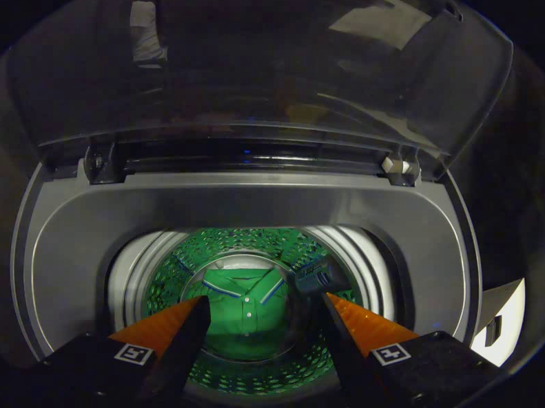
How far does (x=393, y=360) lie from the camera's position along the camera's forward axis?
0.06 m

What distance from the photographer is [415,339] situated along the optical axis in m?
0.07

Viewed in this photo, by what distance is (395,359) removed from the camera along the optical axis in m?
0.06

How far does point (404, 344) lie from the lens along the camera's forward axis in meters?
0.07

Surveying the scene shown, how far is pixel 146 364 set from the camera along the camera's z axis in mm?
54

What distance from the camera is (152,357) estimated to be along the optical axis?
0.06 meters
